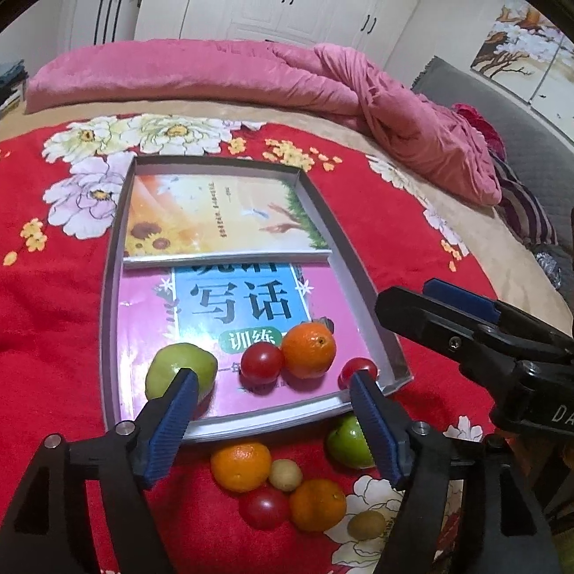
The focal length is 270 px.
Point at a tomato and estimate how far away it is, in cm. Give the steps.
Pixel: (261, 363)
Edges: (240, 363), (283, 363)
Span in the image = 283 - 240 = 43 px
Real span ≈ 3.0 cm
Depth = focal length · real span / span in the image = 270 · 3.0 / 43 = 18.8 cm
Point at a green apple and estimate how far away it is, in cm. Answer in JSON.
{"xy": [347, 445], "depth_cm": 17.0}
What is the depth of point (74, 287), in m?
0.183
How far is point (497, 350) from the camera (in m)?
0.076
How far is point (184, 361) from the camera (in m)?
0.151
